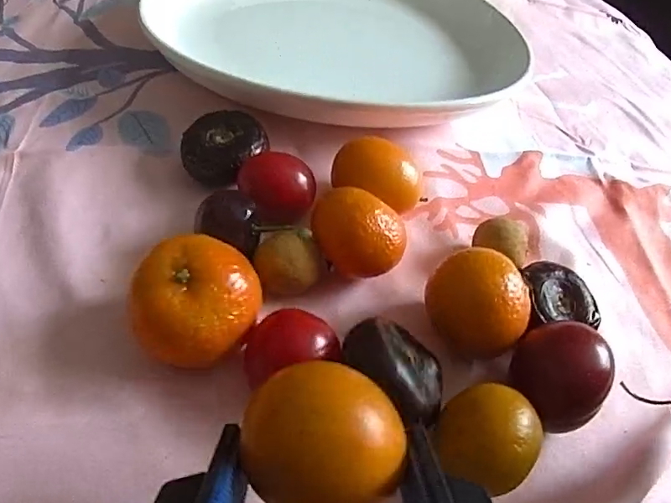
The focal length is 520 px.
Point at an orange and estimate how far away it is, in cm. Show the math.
Pixel: (322, 437)
Endpoints: (241, 440), (407, 440)
Apparent size = 407 - 241 = 166 px
Physical size ≈ 3.5 cm
Depth = focal length · physical size / apparent size = 520 · 3.5 / 166 = 11.0 cm
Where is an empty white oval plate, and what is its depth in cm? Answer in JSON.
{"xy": [154, 26], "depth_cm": 25.5}
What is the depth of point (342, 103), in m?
0.219
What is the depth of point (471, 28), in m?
0.332
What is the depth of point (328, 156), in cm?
24.8
